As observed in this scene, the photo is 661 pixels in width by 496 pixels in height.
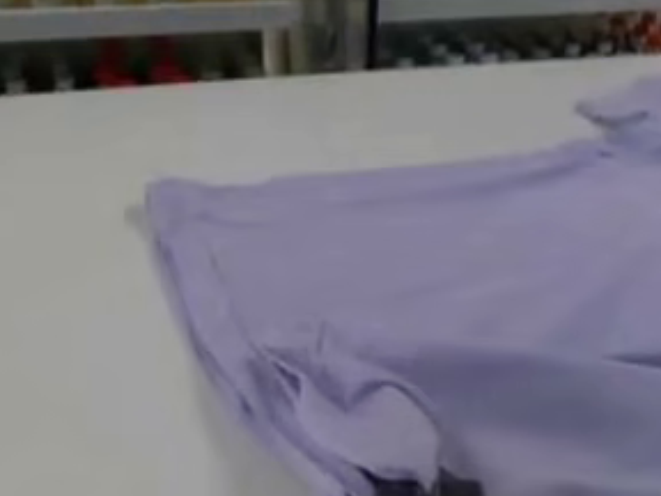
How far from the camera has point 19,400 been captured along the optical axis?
301mm

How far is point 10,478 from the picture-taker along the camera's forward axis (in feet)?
0.876

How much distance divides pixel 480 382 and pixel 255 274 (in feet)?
0.449

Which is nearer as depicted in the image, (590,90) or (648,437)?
(648,437)

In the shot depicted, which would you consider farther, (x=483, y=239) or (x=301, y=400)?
(x=483, y=239)

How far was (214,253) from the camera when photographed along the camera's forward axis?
0.387 meters

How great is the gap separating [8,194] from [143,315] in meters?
0.147

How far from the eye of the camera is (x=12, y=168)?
18.54 inches

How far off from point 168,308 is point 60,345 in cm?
5.0

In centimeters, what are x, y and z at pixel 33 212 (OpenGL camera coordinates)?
(-16.1, 1.8, -42.7)

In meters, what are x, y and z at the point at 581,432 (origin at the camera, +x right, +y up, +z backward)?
(0.093, -0.068, -0.269)

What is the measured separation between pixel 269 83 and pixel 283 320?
1.021ft

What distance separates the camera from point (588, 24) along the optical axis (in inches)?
59.68

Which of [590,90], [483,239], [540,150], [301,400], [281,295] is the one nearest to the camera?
[301,400]

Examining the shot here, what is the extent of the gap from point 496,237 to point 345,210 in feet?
0.282

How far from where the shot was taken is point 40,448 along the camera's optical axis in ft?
0.916

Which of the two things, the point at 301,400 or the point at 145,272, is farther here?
the point at 145,272

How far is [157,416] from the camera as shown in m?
0.296

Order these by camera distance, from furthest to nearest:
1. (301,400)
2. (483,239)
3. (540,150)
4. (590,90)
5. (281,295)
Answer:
(590,90), (540,150), (483,239), (281,295), (301,400)

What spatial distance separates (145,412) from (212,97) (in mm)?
329

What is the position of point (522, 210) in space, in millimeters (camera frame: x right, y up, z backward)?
(112, 22, -440)

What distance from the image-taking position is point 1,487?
0.263m

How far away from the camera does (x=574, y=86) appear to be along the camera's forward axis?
25.08 inches
